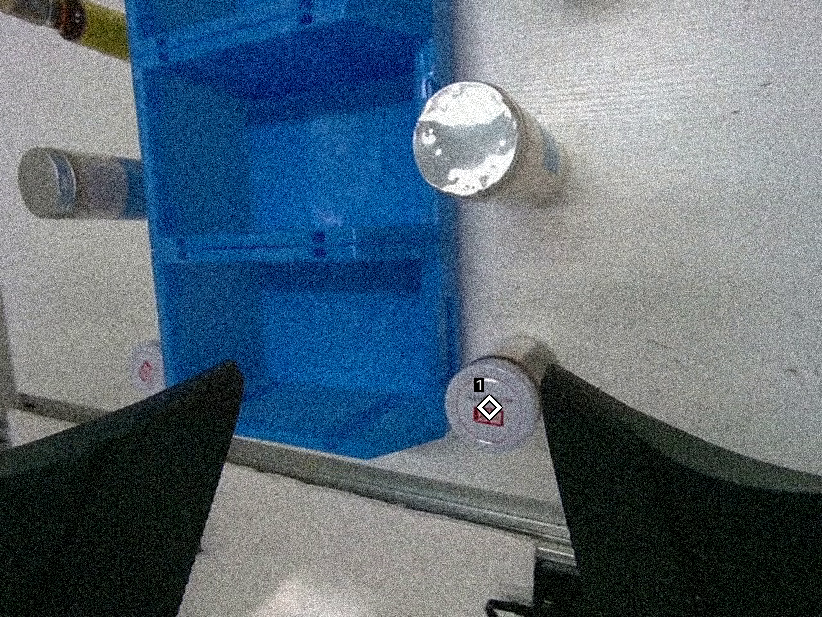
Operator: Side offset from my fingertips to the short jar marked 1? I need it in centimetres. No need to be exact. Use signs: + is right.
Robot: 6
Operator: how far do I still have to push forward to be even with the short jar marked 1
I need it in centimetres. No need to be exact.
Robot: 8
